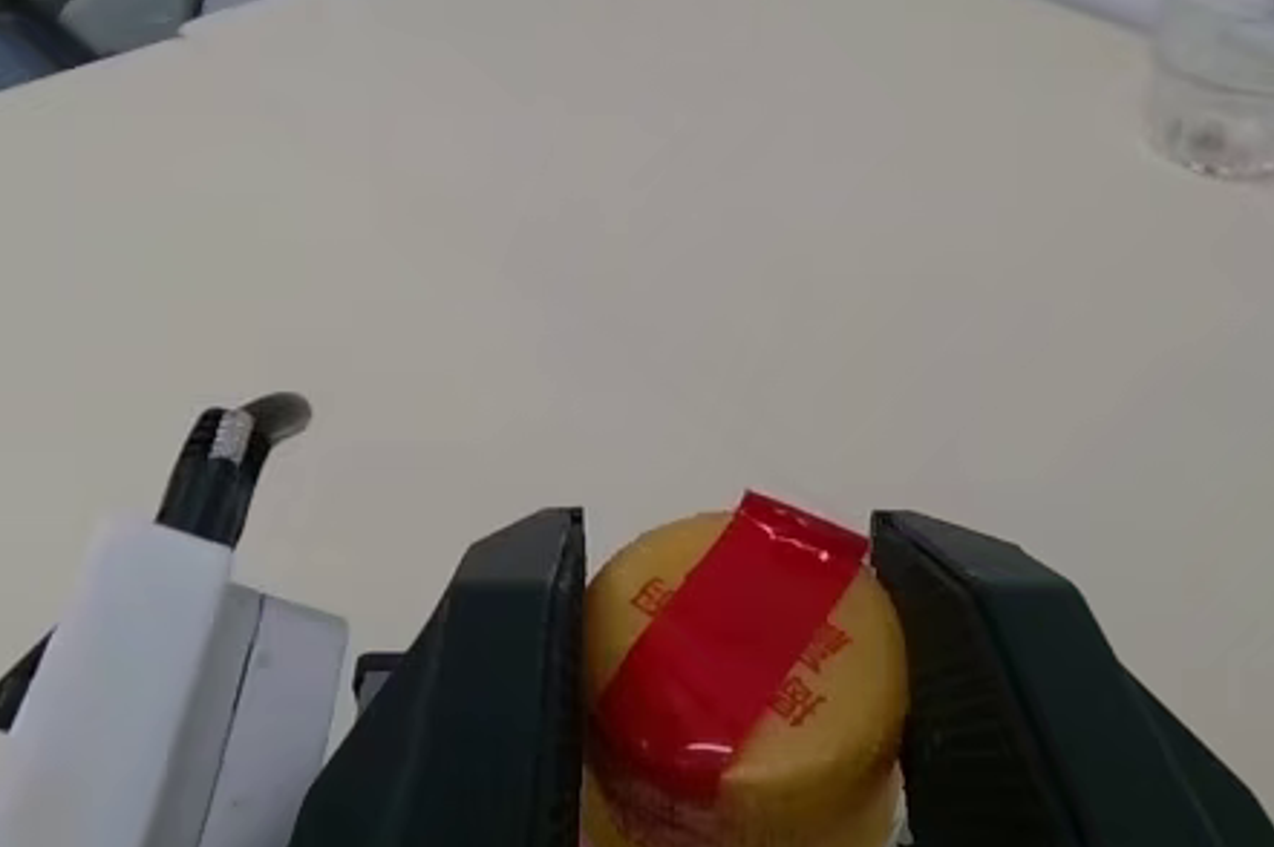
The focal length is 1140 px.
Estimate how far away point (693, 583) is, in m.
0.088
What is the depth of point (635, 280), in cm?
44.9
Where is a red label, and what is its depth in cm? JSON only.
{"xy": [701, 675], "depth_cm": 8.2}
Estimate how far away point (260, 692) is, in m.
0.122
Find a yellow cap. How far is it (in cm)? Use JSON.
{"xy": [796, 819], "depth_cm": 7.9}
